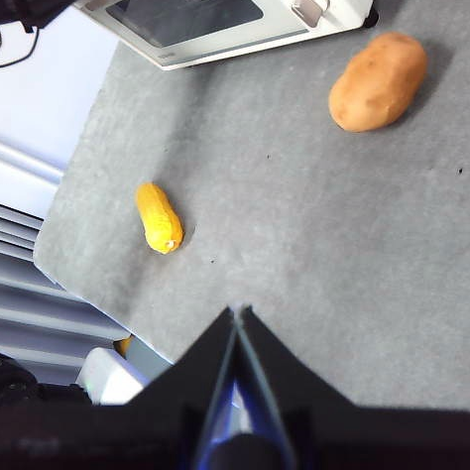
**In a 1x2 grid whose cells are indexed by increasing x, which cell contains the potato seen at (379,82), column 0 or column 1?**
column 1

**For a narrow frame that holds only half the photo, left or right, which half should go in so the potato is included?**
right

